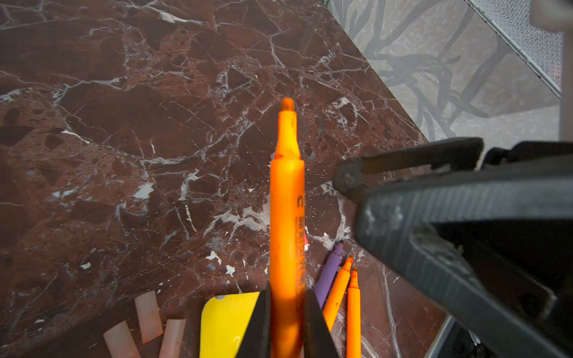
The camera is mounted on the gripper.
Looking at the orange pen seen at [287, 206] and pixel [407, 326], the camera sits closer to the orange pen seen at [287, 206].
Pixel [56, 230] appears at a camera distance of 197 mm.
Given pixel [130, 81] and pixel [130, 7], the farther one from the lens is pixel [130, 7].
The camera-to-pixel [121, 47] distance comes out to 303 mm.
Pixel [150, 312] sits 187 mm from the camera.
